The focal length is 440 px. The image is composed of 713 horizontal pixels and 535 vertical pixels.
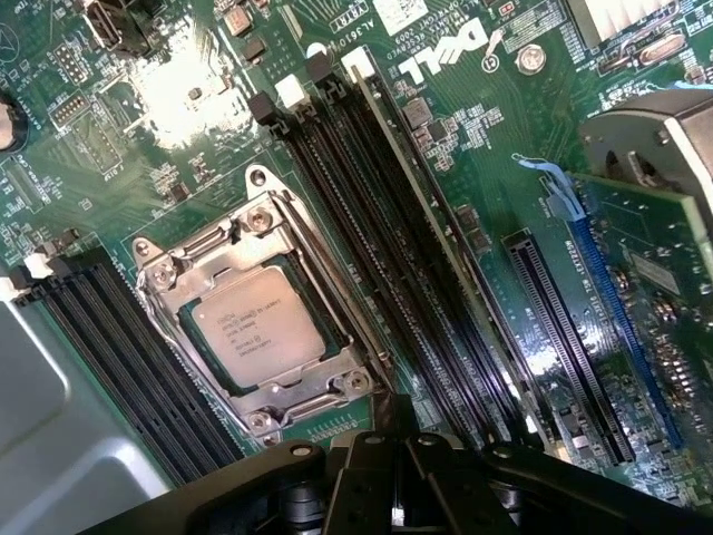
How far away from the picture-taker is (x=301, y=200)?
15.1 cm

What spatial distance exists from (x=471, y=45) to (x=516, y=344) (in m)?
0.100

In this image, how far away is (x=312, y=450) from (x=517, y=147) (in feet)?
0.350

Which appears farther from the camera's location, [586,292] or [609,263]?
[586,292]

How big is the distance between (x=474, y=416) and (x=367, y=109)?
11.6cm

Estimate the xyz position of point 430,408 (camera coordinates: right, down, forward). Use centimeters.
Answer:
(2.9, 5.2, 16.8)

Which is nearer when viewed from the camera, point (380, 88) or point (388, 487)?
point (388, 487)

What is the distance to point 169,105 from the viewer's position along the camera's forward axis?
15.1 centimetres

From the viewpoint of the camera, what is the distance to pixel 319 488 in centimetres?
9.9

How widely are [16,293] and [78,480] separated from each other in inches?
3.12

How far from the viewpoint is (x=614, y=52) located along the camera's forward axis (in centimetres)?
12.4

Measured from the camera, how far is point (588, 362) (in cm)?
14.4

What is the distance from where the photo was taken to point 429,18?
0.426 ft

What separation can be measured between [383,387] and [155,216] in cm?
10.7

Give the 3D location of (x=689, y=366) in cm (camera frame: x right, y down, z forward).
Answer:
(7.8, 2.2, 10.1)

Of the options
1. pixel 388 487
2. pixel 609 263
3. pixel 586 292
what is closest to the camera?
pixel 388 487

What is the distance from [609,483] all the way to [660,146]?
0.212 feet

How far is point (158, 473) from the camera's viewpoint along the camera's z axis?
0.204 metres

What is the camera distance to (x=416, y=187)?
113mm

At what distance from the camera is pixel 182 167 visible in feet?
0.514

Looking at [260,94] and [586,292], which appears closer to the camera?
[260,94]

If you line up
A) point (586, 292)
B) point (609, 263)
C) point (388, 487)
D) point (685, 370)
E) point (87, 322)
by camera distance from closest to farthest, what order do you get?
point (388, 487) < point (685, 370) < point (609, 263) < point (586, 292) < point (87, 322)

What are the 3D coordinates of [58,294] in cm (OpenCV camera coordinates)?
(-12.1, 0.9, 17.6)
